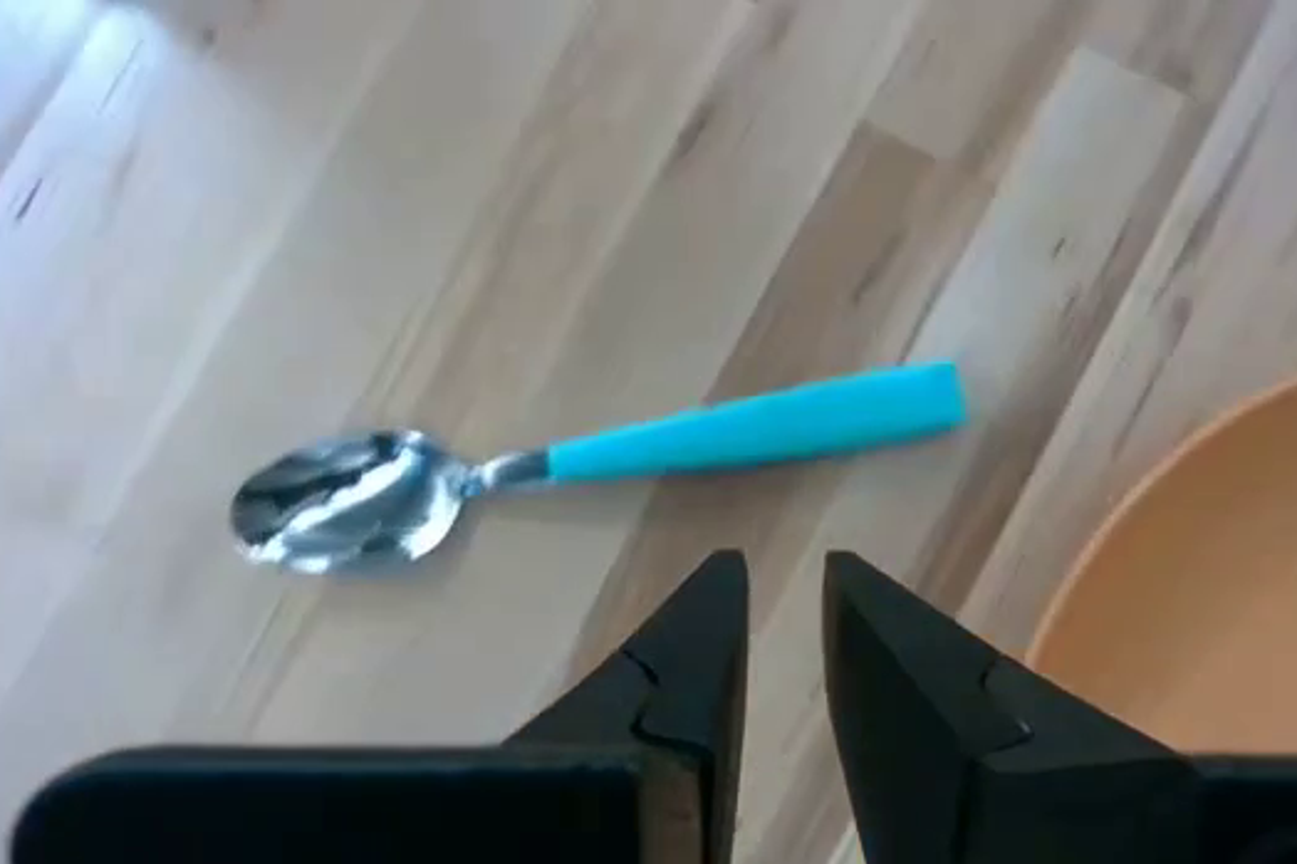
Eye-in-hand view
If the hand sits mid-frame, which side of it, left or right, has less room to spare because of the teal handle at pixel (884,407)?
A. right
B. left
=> A.
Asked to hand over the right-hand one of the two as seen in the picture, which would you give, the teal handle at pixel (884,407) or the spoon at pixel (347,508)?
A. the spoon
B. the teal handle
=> B.
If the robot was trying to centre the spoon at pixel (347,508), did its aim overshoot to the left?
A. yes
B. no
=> B.
